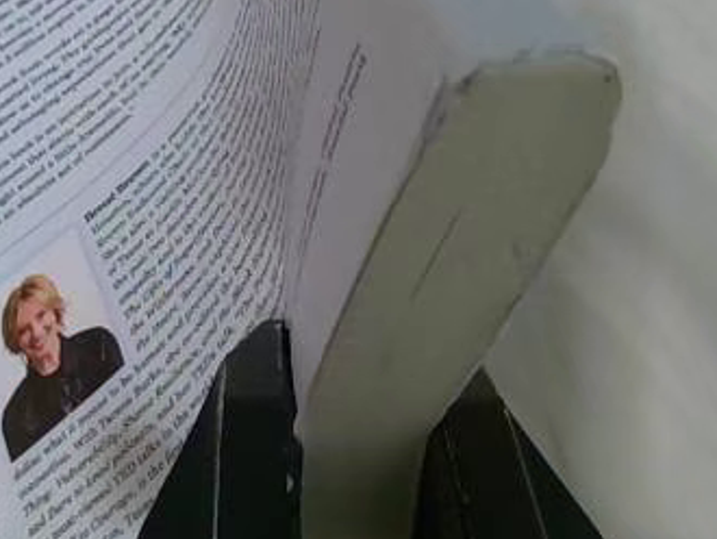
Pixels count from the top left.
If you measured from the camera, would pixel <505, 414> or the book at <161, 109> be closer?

pixel <505, 414>

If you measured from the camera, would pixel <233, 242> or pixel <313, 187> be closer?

pixel <313, 187>

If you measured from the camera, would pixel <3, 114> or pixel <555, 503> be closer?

pixel <555, 503>

